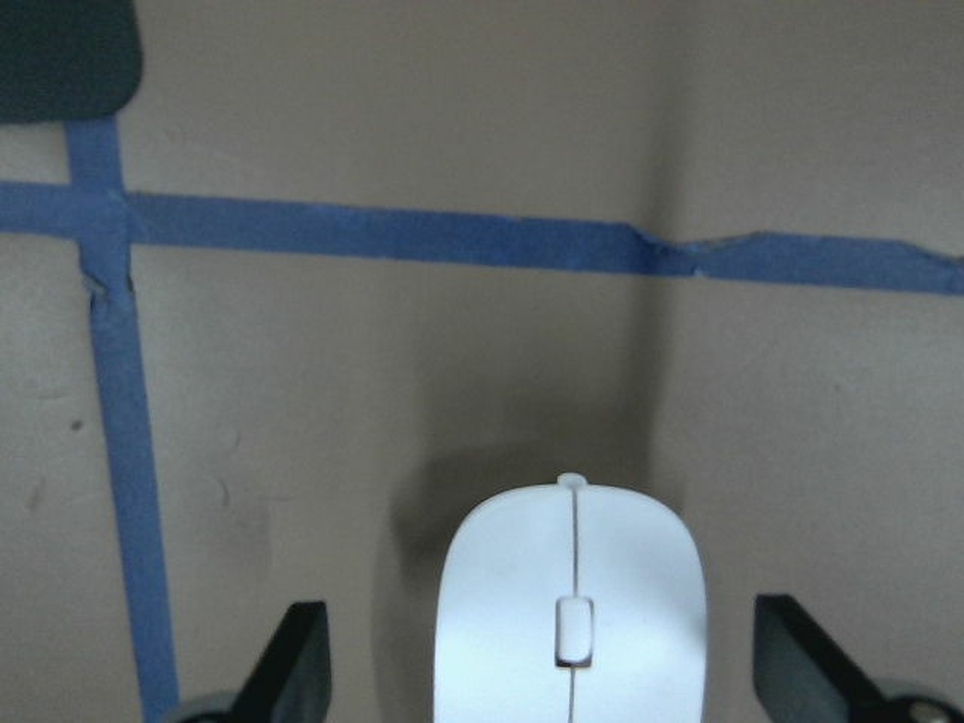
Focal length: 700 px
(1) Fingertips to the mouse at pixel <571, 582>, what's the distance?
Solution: 1.1 inches
